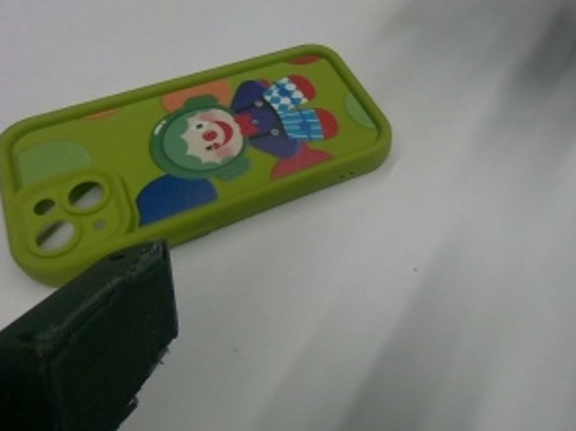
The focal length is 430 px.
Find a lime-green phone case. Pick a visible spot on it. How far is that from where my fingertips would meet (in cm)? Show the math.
Where the fingertips would meet: at (381, 255), depth ≈ 11.4 cm
Lime-green phone case: at (161, 161), depth ≈ 16.9 cm
Forward = object depth - fingertip depth = 16.9 - 11.4 = 5.5 cm
Right of the fingertips ≈ -8.2 cm
Down from the fingertips ≈ -3.4 cm
Distance = √(forward² + right² + down²) = √(5.5² + (-8.2)² + (-3.4)²) = 10.4 cm
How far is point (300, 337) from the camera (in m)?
0.150
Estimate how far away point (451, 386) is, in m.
0.146
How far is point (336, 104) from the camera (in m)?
0.192
